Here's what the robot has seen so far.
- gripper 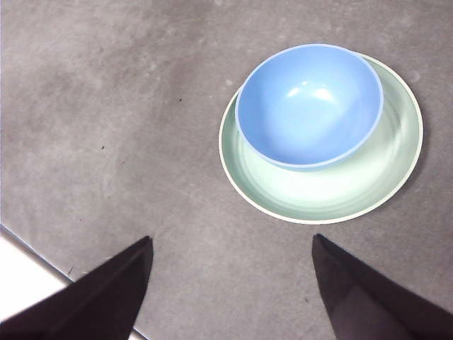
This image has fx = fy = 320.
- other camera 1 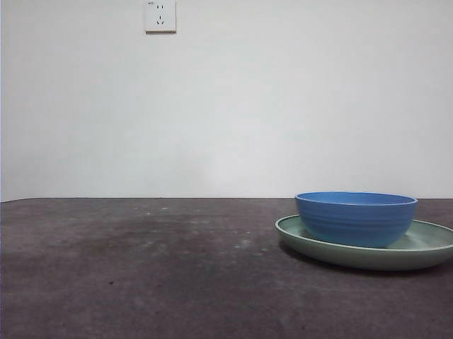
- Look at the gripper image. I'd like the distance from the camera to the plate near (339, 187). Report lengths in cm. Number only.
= 31.8
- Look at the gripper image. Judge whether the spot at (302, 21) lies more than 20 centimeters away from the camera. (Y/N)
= Y
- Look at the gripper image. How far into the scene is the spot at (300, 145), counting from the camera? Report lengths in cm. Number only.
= 34.9
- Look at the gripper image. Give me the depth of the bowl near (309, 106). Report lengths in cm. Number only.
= 36.4
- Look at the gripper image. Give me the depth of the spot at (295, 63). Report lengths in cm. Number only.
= 35.4
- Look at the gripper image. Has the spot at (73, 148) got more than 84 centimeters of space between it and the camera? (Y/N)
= N
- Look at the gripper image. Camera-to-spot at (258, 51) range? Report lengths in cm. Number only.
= 41.8
